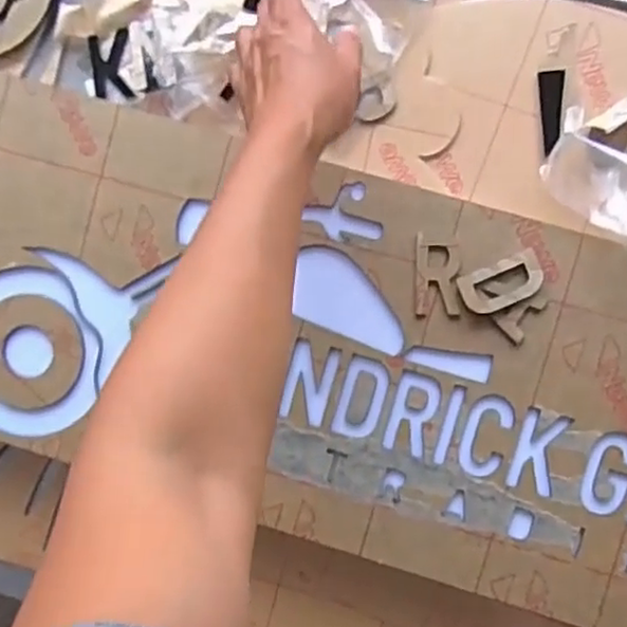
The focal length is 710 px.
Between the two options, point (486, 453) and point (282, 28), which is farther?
point (486, 453)

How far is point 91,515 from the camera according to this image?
0.905 feet

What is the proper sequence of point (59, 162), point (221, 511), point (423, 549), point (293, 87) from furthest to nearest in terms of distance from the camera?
1. point (59, 162)
2. point (423, 549)
3. point (293, 87)
4. point (221, 511)

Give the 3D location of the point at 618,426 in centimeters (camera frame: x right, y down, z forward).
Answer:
(24.6, 9.2, 55.5)

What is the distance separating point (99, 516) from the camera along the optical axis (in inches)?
10.84

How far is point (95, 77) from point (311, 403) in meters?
0.355

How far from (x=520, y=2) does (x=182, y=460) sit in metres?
0.520

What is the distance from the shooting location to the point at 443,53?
0.634 metres

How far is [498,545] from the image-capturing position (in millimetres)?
555

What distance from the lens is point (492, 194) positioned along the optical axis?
24.41 inches

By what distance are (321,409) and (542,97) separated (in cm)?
32.5

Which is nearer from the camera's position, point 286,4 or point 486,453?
point 286,4

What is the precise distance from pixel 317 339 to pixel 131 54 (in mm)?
309

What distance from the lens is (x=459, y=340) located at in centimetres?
57.4

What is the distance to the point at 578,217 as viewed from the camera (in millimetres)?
599

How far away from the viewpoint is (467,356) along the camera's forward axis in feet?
1.881

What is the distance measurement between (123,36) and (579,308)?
18.33 inches

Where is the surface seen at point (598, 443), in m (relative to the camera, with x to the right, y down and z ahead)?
(0.231, 0.106, 0.556)

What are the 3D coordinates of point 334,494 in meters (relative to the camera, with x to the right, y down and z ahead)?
(0.018, 0.151, 0.577)

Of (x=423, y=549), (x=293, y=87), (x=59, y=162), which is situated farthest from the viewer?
(x=59, y=162)

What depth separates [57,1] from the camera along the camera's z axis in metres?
0.680

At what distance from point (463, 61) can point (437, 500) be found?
0.375 metres

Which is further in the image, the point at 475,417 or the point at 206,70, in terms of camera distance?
the point at 206,70
